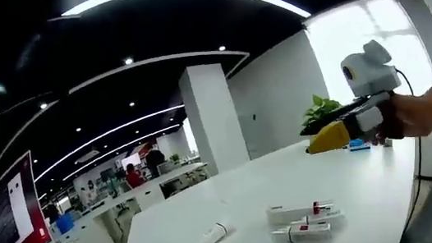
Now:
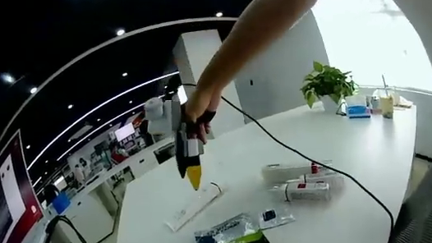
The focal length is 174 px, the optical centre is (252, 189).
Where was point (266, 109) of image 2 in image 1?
[268, 143]
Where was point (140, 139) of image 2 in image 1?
[146, 169]
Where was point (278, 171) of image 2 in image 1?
[282, 213]
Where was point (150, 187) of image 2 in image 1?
[156, 222]
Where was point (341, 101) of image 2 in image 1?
hidden
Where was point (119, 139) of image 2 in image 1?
[125, 168]
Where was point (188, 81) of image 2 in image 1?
[193, 114]
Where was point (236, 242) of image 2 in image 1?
out of view
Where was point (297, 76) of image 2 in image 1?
[298, 111]
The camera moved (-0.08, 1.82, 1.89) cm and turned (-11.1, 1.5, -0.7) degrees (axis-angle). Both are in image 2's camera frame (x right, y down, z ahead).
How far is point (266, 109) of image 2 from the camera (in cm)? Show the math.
Match in image 1: (268, 143)
Lens distortion: too large to triangulate
Depth ≈ 321.4 cm
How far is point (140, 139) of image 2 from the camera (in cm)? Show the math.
Match in image 1: (146, 169)
Lens distortion: too large to triangulate
Depth ≈ 401.4 cm
